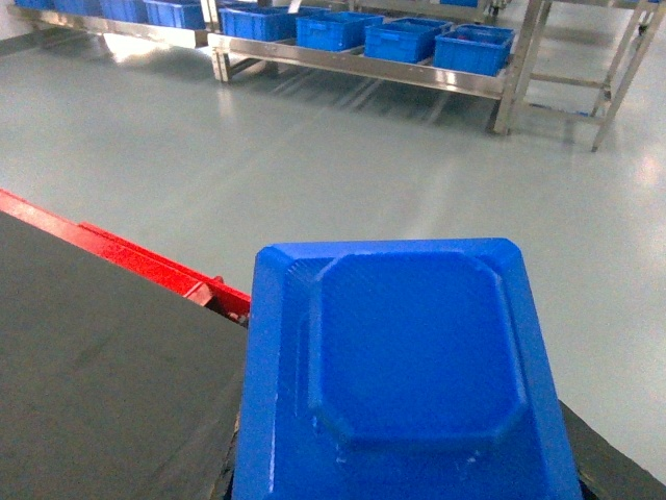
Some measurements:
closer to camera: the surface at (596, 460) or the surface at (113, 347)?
surface at (596, 460)
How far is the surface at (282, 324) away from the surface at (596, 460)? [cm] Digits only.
5.4
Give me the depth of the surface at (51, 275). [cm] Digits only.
48.8
